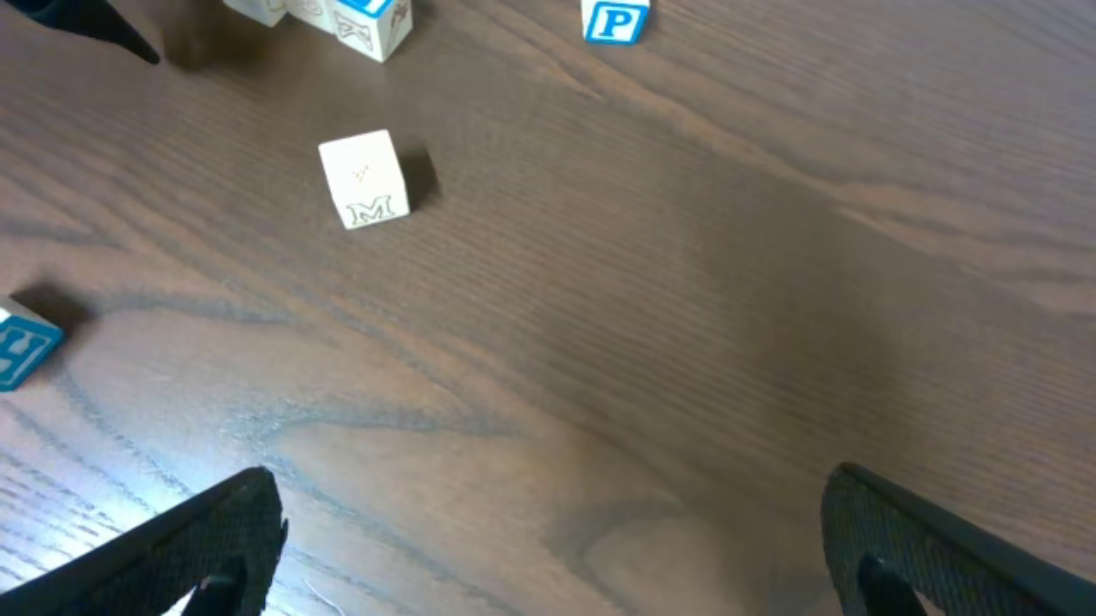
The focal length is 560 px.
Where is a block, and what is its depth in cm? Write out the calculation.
Pixel: (360, 159)
Edge pixels: (353, 136), (377, 220)
Size in pixels = sqrt((377 - 353)^2 + (220 - 136)^2) = 87 px
Real size: about 3.7 cm
Depth = focal length * real size / size in pixels = 560 * 3.7 / 87 = 23.8 cm
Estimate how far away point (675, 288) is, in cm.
27.5
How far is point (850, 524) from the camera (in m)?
0.08
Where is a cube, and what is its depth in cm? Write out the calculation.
Pixel: (374, 26)
Edge pixels: (336, 30), (408, 30)
Size in pixels = 408 - 336 = 72 px
Real size: about 3.6 cm
Depth = focal length * real size / size in pixels = 560 * 3.6 / 72 = 28.0 cm
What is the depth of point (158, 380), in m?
0.23
